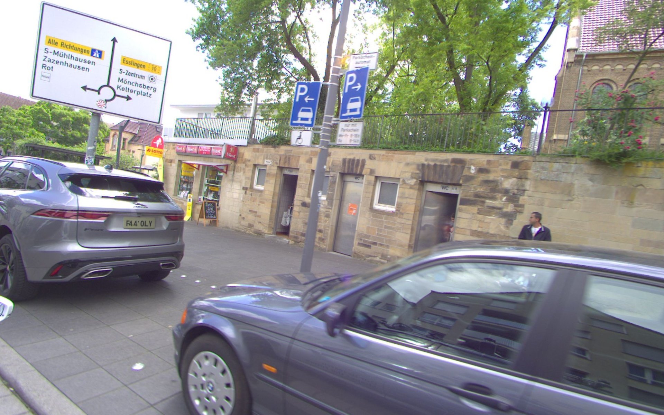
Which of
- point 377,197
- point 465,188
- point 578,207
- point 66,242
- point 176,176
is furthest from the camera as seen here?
point 176,176

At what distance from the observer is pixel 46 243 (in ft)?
11.9

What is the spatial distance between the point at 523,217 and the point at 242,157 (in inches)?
388

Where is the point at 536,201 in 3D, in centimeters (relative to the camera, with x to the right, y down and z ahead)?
(421, -30, 708)

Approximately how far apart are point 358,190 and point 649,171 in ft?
20.8

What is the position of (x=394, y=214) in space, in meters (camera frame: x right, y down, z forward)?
(1.61, -0.06, 9.04)

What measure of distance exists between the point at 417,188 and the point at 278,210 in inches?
210

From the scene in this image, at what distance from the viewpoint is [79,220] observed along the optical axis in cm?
375

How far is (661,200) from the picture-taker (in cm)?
596

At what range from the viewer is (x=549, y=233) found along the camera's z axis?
6.50 meters

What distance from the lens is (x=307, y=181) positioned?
11.0 m

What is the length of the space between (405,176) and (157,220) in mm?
6224

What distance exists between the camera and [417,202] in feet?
28.7

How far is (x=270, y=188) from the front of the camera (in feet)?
39.8

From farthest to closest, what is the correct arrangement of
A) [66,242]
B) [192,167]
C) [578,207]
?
[192,167] > [578,207] > [66,242]

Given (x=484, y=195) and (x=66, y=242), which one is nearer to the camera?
(x=66, y=242)

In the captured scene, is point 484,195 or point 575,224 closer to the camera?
point 575,224

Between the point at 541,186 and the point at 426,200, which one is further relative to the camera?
the point at 426,200

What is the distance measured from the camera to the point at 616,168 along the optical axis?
20.2 ft

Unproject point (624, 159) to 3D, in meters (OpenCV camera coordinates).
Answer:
(5.31, -1.01, 6.23)

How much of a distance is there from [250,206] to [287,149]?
262cm

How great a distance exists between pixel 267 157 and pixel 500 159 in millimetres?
7792

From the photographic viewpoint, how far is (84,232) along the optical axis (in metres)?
3.74
